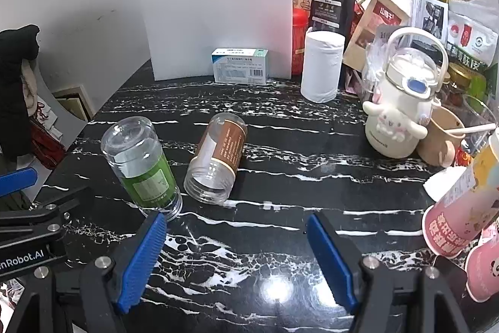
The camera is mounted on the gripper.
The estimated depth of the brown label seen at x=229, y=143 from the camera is 30.1cm.
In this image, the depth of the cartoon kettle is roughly 25.7cm.
